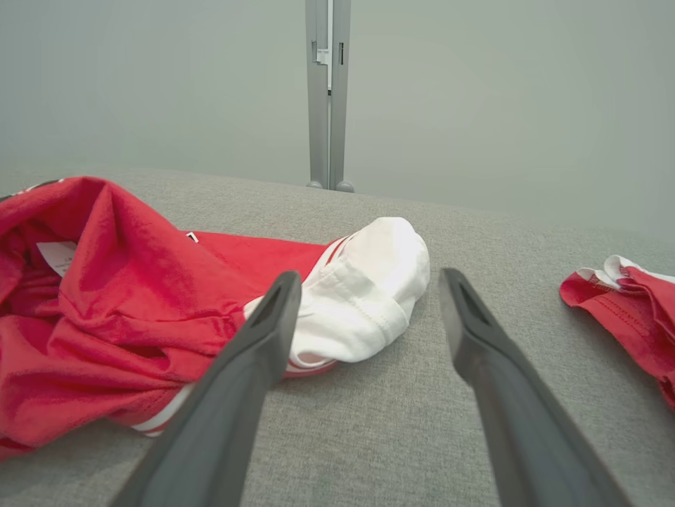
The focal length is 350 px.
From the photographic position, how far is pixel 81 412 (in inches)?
5.68

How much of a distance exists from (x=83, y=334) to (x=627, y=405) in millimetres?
299

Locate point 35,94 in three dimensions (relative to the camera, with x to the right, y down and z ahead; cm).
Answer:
(-68.2, -35.8, 78.3)

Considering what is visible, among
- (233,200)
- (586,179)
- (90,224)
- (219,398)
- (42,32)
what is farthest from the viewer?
(42,32)

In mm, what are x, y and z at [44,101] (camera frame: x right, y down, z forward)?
(-663, -345, 787)

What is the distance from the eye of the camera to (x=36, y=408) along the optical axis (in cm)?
14.1

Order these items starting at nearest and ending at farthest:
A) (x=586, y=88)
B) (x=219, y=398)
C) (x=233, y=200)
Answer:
1. (x=219, y=398)
2. (x=233, y=200)
3. (x=586, y=88)

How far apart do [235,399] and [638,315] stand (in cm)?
24.5

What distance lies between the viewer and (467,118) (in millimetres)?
631

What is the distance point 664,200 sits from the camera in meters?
0.625

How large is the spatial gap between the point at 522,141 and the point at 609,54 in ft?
0.596

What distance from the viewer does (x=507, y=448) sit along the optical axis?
6.2 cm

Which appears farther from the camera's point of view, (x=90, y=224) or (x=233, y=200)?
(x=233, y=200)

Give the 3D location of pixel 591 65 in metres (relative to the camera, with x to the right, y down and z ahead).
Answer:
(0.422, -0.313, 0.539)

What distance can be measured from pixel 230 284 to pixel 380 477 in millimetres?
123

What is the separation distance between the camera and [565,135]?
1.992 ft

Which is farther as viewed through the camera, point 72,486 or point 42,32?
point 42,32

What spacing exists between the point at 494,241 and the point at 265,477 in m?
0.279

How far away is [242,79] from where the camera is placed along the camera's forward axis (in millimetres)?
673

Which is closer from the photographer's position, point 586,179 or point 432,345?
point 432,345

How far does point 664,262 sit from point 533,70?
0.398 metres

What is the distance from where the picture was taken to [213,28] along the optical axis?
63.3 cm

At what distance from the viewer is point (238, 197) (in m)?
0.388
